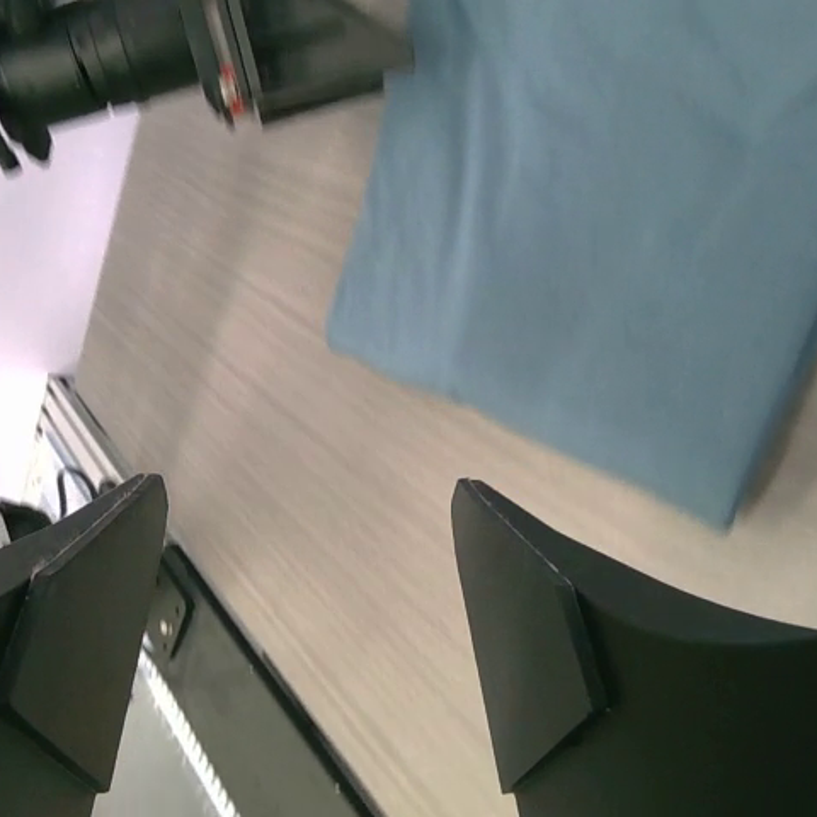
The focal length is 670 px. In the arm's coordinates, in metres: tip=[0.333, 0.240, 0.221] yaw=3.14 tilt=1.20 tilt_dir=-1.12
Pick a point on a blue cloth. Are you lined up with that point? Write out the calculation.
Blue cloth: pixel (605, 251)
Spot straight below the gripper: (653, 488)
Offset right in the picture: about -0.018 m
Offset up in the picture: about 0.108 m
Picture right, in the arm's axes = (cos(yaw), sin(yaw)) = (cos(3.14), sin(3.14)) = (-1.000, 0.002)
Picture up, in the arm's axes = (-sin(yaw), cos(yaw)) = (-0.002, -1.000)
Move = offset right * picture right + offset up * picture up = -0.018 * (-1.000, 0.002) + 0.108 * (-0.002, -1.000) = (0.018, -0.108) m
Target = tip + move = (0.333, 0.240) + (0.018, -0.108) = (0.351, 0.132) m
Length of the move = sqrt(0.018^2 + (-0.108)^2) = 0.109 m
Lined up (within 0.02 m)? 0.109 >= 0.02, so no
